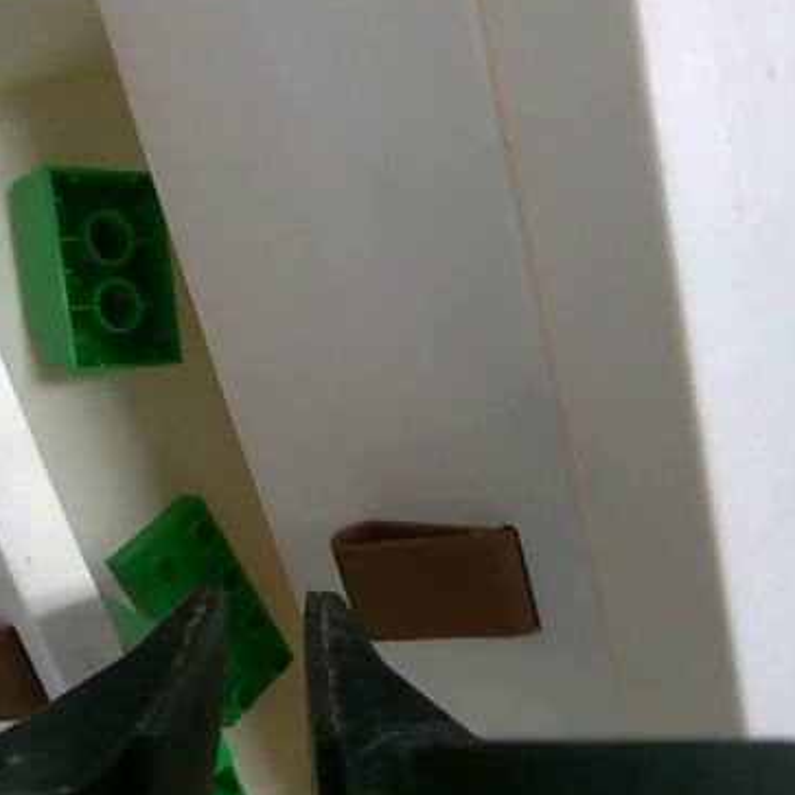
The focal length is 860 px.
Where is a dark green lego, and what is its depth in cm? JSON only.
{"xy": [88, 224], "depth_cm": 20.3}
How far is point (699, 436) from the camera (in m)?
0.112
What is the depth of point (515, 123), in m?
0.110
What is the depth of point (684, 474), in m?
0.115
